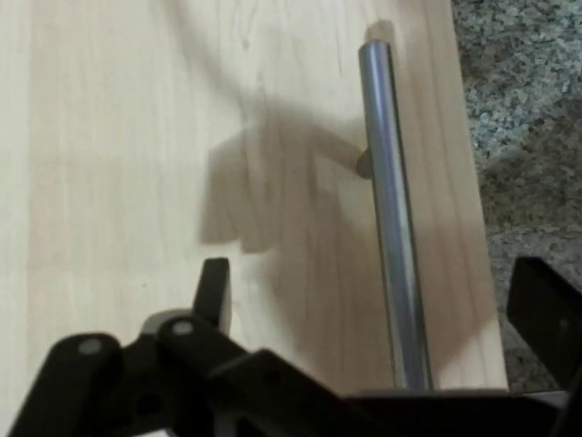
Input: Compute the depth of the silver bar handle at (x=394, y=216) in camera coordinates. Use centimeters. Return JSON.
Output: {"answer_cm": 16.3}
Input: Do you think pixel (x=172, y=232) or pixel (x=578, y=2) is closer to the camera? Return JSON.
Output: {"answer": "pixel (x=172, y=232)"}
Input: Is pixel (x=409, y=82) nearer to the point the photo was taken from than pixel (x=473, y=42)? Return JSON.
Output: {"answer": true}
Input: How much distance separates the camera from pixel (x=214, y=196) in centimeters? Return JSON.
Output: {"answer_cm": 20.2}
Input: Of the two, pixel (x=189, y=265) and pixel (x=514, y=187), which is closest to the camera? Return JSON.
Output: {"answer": "pixel (x=189, y=265)"}
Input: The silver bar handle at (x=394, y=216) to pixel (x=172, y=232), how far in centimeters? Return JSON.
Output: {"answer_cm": 8.5}
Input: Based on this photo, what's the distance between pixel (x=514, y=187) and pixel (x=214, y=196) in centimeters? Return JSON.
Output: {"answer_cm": 39.8}
